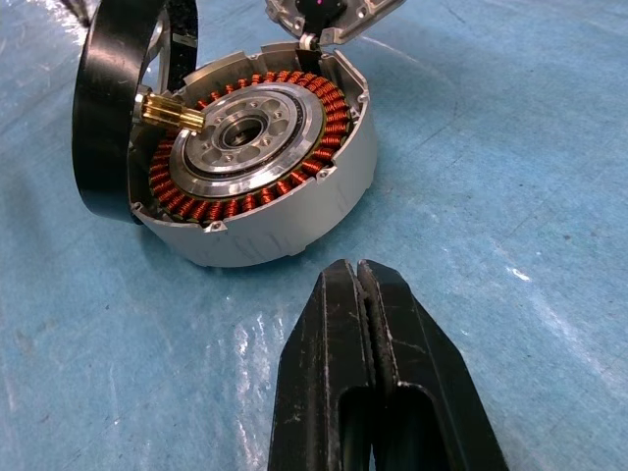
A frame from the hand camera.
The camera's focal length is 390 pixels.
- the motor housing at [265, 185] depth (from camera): 0.122 m.
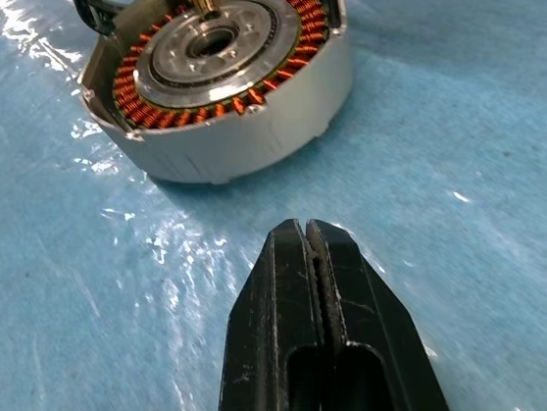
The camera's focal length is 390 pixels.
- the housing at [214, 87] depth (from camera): 0.120 m.
